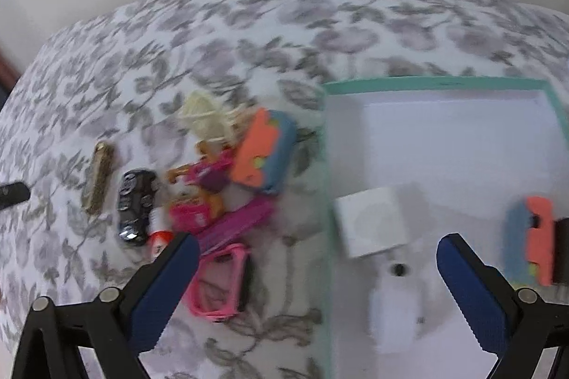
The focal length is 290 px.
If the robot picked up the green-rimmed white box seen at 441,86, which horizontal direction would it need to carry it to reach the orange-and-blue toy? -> left
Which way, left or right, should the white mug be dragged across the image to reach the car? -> left
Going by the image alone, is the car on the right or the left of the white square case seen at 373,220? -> left
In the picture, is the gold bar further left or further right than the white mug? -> left
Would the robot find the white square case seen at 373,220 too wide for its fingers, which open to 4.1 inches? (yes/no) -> no
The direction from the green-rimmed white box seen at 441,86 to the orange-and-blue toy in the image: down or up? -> down
